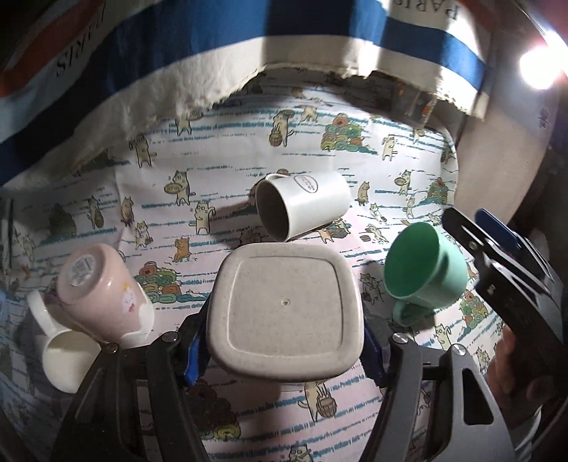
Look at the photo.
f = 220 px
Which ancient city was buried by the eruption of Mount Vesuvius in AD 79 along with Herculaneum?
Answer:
Pompeii
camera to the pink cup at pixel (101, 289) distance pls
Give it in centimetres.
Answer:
12.1 cm
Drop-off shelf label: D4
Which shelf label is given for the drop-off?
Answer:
The drop-off shelf label is D4.
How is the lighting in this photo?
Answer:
Dim at the edges, with a bright light at upper right
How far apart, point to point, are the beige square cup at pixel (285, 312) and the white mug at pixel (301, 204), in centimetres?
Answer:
17.8 cm
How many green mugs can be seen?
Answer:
There is one green mug.
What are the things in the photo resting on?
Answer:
A pale cloth printed with cartoon animals
